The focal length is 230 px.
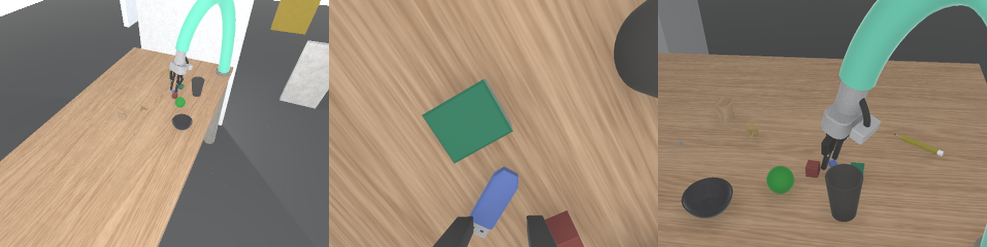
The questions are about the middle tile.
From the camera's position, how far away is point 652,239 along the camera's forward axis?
0.144 meters

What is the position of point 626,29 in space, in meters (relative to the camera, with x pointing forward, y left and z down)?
(0.110, -0.064, -0.045)

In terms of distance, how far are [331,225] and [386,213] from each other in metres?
0.036

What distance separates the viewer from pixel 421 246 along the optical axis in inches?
6.00

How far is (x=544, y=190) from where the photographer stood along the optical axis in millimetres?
141

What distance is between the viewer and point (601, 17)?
12.1 cm

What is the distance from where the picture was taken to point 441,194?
14.4 centimetres

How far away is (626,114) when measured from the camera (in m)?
0.129

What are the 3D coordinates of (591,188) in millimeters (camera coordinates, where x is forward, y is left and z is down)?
(139, -62, 41)

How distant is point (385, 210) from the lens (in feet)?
0.486

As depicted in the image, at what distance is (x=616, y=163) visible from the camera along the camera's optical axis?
5.32 inches

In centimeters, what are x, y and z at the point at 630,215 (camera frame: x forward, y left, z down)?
(14.1, -9.0, 6.0)

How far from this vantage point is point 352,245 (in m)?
0.154
